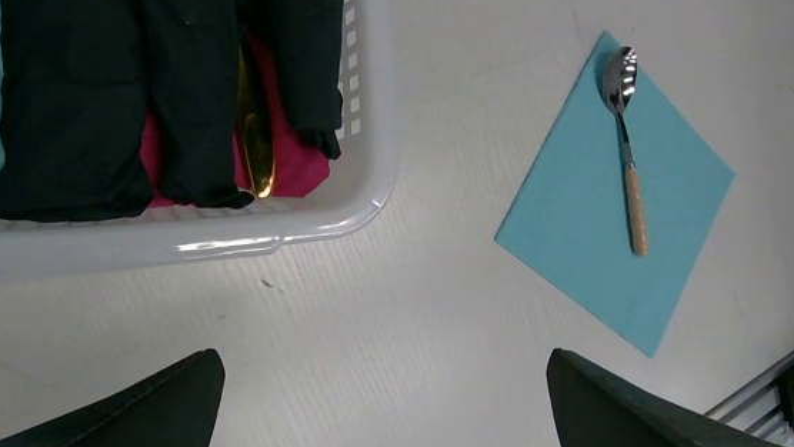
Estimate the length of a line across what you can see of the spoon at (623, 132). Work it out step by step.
Actual size ≈ 14.2 cm
Edges: (618, 50), (630, 230)
Size in the image = √((630 − 618)² + (230 − 50)²) = 180 px
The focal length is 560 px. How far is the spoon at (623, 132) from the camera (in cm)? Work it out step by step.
Distance from the camera = focal length × actual size / size in the image = 560 × 14.2 / 180 = 44.2 cm
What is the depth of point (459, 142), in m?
0.396
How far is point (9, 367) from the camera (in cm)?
29.3
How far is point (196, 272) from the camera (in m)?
0.329
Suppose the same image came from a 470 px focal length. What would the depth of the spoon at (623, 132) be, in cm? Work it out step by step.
Distance from the camera = focal length × actual size / size in the image = 470 × 14.2 / 180 = 37.1 cm
